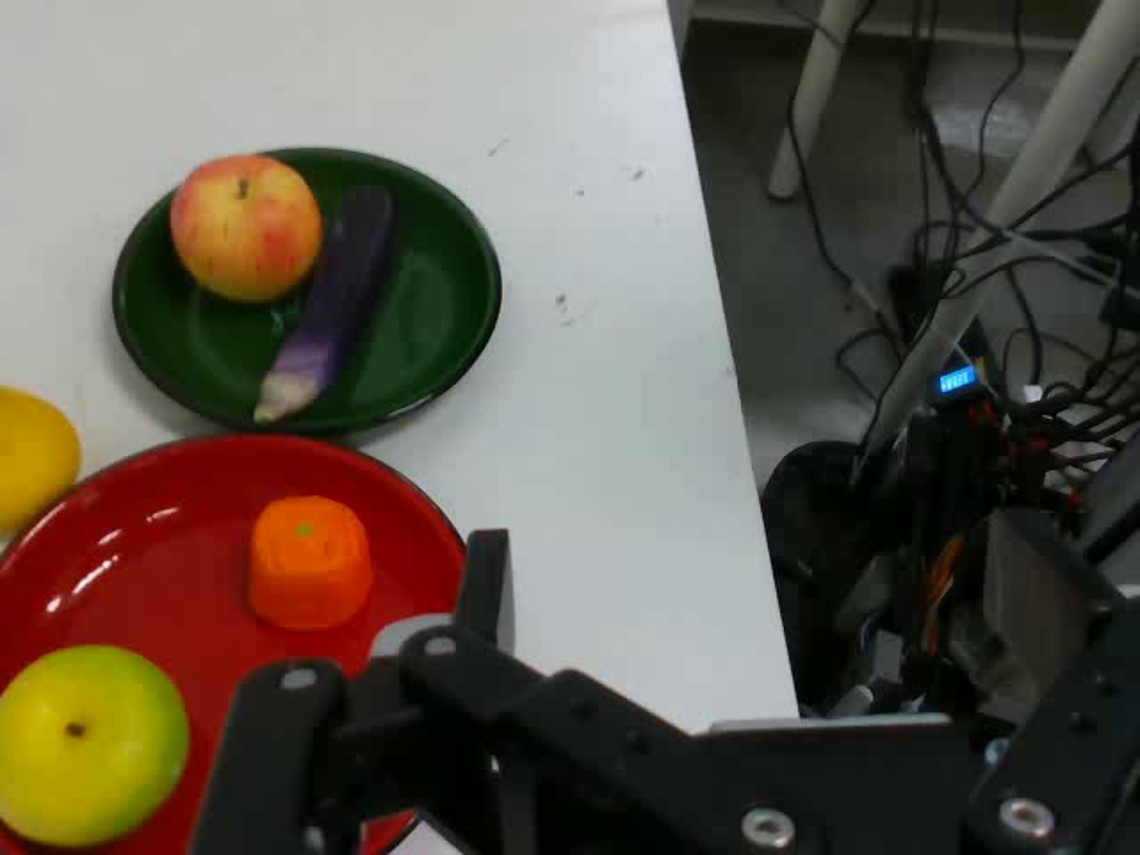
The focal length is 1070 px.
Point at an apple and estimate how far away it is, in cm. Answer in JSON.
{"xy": [243, 212], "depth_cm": 60.9}
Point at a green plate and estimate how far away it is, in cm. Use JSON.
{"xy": [203, 348], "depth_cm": 63.8}
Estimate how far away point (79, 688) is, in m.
0.444
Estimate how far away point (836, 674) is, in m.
1.008
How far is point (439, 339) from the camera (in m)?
0.657
